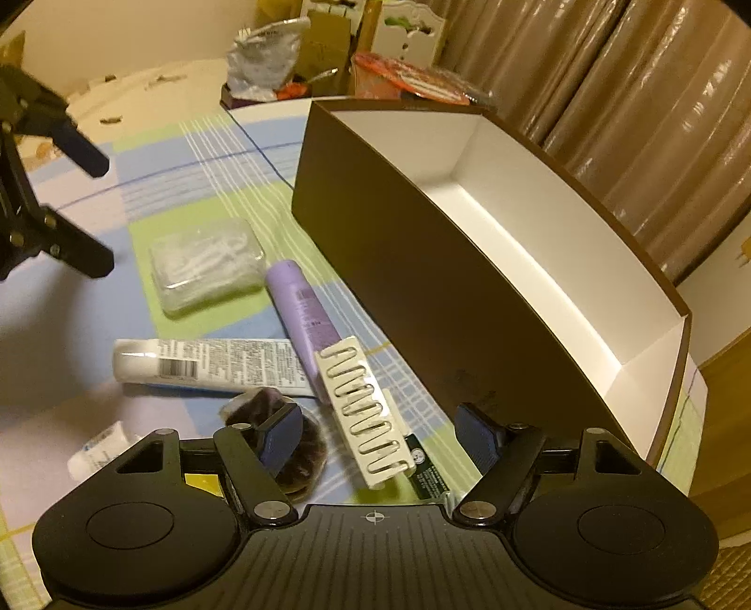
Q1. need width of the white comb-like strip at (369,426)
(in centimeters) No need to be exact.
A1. 3 cm

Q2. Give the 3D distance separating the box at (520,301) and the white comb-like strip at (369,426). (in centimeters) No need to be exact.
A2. 10 cm

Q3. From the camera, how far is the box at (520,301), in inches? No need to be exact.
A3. 6 in

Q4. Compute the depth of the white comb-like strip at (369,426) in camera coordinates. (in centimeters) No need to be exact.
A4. 18 cm

